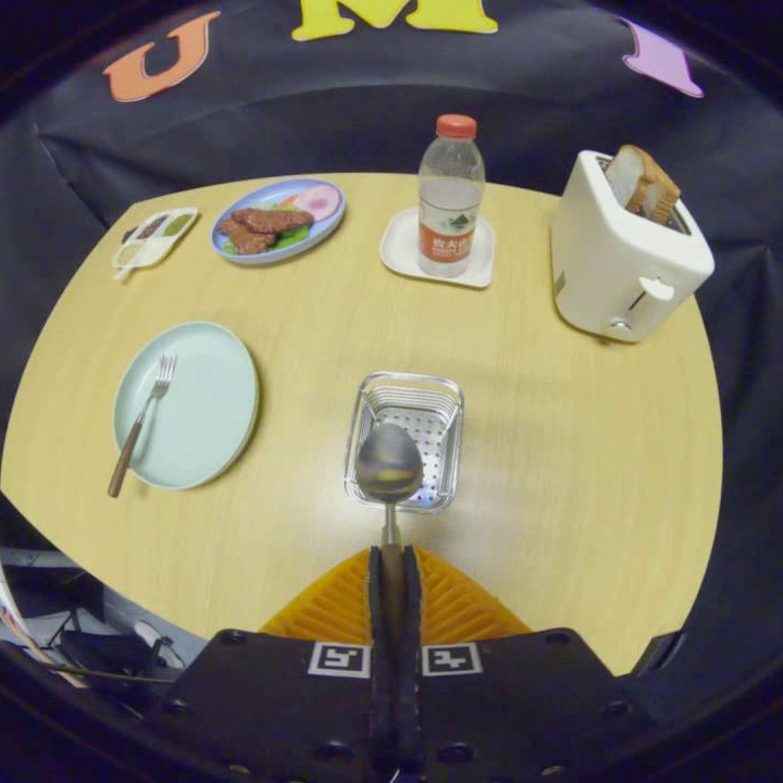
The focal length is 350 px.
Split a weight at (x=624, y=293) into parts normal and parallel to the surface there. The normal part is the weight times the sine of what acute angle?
2°.
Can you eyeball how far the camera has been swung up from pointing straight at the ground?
18°.
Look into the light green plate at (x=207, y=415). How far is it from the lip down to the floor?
0.023 metres.
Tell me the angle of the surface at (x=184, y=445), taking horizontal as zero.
4°.
